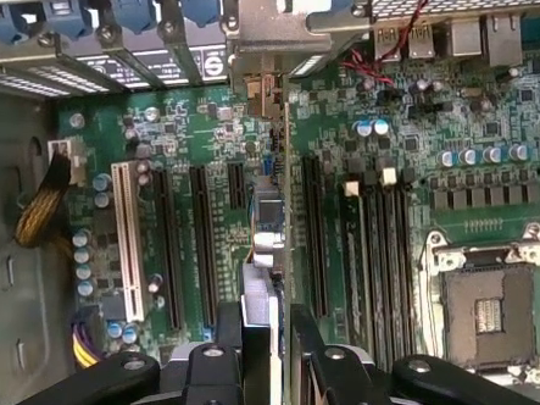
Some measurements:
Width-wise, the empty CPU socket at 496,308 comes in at 0.048 meters.
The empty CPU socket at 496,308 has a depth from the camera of 0.269 meters.
